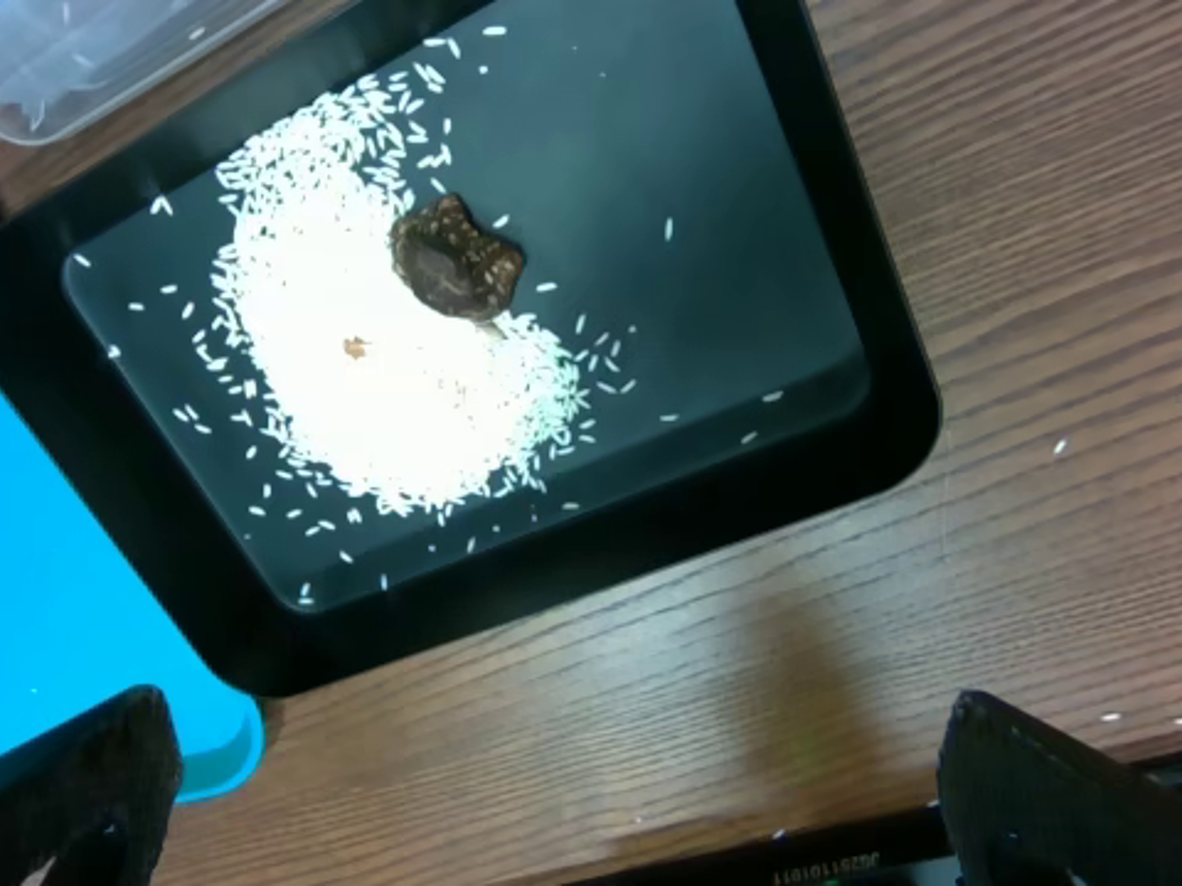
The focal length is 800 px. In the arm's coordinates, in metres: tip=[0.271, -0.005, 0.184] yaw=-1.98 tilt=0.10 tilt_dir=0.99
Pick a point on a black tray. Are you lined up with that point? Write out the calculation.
Black tray: pixel (762, 303)
Where the gripper would land: (611, 317)
Gap right in the image ≈ 0.050 m
Gap up in the image ≈ 0.006 m
Image right, in the arm's axes = (cos(yaw), sin(yaw)) = (cos(-1.98), sin(-1.98)) = (-0.398, -0.917)
Image up, in the arm's axes = (-sin(yaw), cos(yaw)) = (0.917, -0.398)
Move = gap right · image right + gap up · image up = 0.050 · (-0.398, -0.917) + 0.006 · (0.917, -0.398) = (-0.014, -0.048) m
New position = tip + move = (0.271, -0.005) + (-0.014, -0.048) = (0.257, -0.053) m
Length of the move = √((-0.014)² + (-0.048)²) = 0.050 m
Lined up (within 0.02 m)? 0.050 ≥ 0.02, so no
